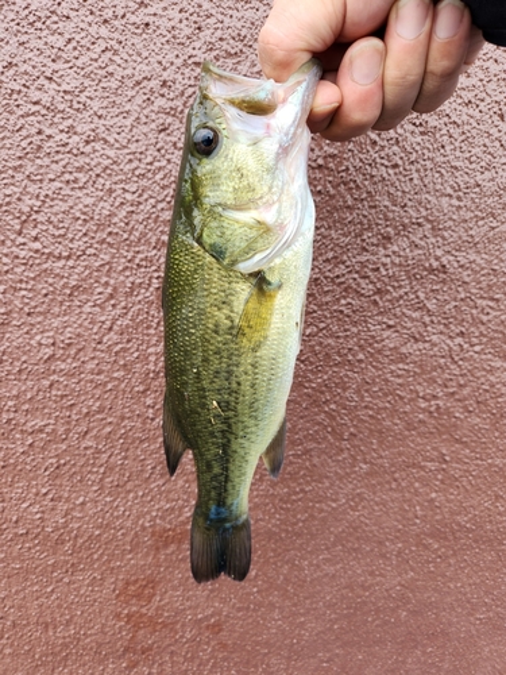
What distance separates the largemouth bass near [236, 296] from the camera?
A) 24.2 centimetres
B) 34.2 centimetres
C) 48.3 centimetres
C)
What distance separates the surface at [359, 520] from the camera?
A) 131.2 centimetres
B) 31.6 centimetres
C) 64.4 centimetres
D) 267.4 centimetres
C)
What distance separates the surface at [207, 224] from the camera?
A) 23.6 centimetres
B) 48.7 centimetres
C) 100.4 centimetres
B)
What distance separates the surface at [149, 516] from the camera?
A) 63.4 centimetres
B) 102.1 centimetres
A)
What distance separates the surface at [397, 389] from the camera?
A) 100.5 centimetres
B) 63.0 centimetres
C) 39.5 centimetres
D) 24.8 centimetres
B)
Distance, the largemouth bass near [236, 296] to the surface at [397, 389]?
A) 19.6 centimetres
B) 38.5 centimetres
A)
